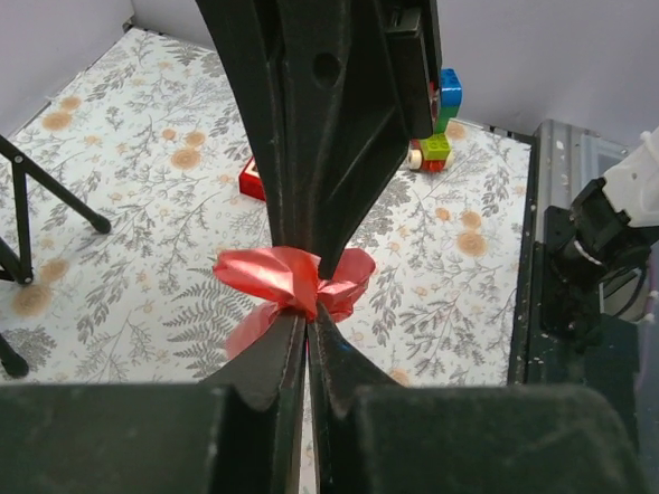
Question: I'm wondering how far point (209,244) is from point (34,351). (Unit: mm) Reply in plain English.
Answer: The estimated distance from point (209,244) to point (34,351) is 218 millimeters.

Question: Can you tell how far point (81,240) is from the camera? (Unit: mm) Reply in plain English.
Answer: Seen from the camera, point (81,240) lies at a depth of 515 millimeters.

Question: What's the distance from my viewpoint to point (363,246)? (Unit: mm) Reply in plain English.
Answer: The z-distance from the camera to point (363,246) is 559 millimeters.

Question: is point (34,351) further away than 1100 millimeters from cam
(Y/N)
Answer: N.

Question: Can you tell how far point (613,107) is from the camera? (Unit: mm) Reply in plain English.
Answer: Point (613,107) appears at a camera distance of 698 millimeters.

